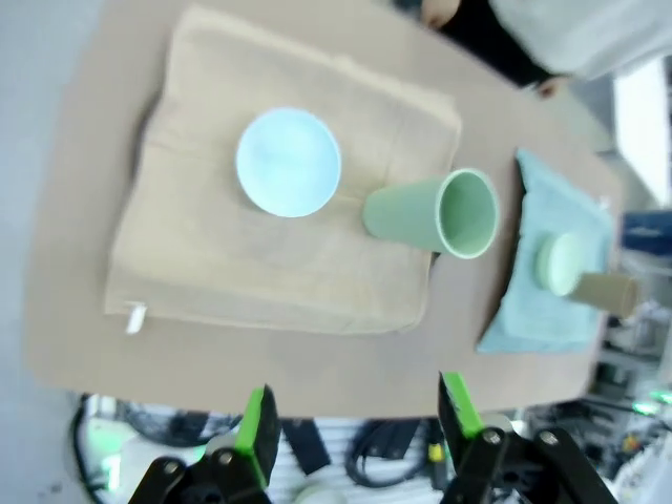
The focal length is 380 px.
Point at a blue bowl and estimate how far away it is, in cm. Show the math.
Pixel: (289, 162)
Edge pixels: (235, 162), (341, 162)
Span in the image = 341 - 235 = 106 px
Real span: about 11.6 cm
Distance = focal length * real span / span in the image = 380 * 11.6 / 106 = 41.6 cm
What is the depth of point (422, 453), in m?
0.735
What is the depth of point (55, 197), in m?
0.325
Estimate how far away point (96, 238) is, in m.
0.351
